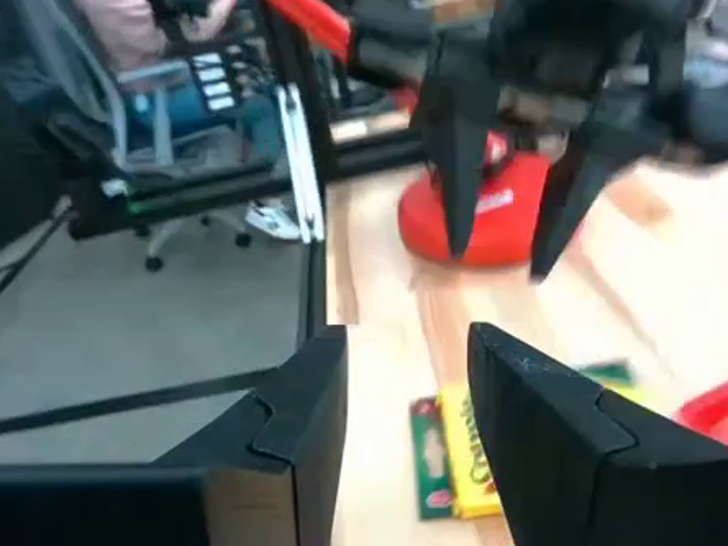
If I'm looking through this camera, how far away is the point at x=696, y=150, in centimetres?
24.5 centimetres

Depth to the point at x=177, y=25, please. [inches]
59.4 inches

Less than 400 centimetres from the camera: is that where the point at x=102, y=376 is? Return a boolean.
true

